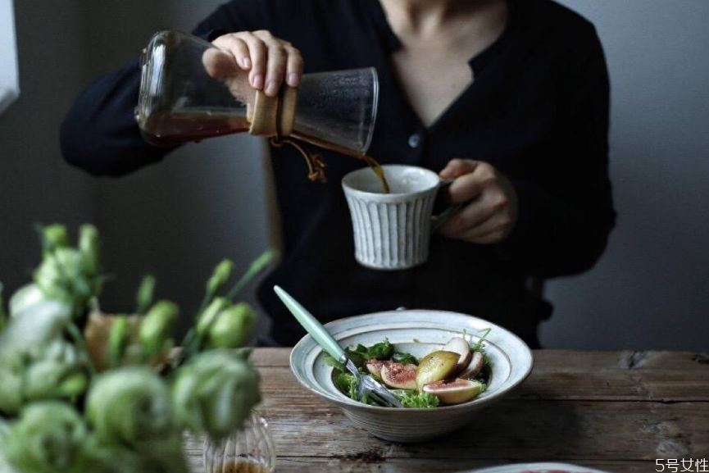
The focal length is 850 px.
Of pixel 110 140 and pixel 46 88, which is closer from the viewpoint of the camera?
pixel 110 140

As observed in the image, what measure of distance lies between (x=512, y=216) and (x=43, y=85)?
856 millimetres

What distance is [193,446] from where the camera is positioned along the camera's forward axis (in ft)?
2.42

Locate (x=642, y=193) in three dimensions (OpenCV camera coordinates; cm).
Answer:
(57, -9, 169)

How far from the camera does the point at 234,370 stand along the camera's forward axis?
417 millimetres

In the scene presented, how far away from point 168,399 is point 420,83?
985mm

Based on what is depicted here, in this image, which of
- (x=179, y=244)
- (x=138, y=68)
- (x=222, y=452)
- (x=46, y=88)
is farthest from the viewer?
(x=179, y=244)

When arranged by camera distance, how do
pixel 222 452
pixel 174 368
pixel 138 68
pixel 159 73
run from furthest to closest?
1. pixel 138 68
2. pixel 159 73
3. pixel 222 452
4. pixel 174 368

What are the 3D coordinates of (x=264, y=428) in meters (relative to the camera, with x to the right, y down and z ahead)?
(-0.07, 0.16, 0.70)

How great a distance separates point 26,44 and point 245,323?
3.65 feet

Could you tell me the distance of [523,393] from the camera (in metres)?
0.84

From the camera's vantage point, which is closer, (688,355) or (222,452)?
(222,452)

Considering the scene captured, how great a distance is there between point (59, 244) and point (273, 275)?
2.96 ft

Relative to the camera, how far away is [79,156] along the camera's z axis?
1.28 metres

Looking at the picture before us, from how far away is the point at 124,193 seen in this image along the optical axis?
5.74ft

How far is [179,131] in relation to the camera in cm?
91

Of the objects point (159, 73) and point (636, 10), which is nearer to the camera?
point (159, 73)

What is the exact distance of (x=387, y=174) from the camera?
1.06 metres

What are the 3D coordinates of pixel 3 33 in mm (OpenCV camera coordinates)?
(-560, -325, 1354)

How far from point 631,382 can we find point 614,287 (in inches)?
37.6

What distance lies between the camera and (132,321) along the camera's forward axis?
0.46 meters

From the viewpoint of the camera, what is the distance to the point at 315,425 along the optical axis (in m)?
0.78

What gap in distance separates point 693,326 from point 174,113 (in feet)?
4.30
